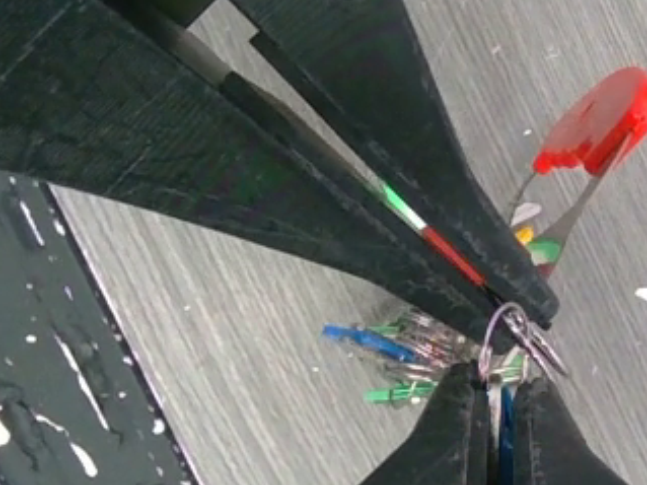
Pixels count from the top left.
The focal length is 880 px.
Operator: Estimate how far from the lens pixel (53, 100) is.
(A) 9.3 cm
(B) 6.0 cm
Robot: A
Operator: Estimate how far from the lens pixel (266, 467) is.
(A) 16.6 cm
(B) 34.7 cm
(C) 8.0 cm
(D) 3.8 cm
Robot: B
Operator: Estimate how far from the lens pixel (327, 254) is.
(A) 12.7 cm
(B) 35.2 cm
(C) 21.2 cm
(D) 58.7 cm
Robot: A
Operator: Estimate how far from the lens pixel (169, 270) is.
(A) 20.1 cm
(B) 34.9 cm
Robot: B
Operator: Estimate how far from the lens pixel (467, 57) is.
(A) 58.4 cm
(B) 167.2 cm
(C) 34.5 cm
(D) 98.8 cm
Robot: C
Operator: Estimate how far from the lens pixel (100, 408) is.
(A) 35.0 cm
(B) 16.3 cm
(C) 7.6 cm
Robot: A
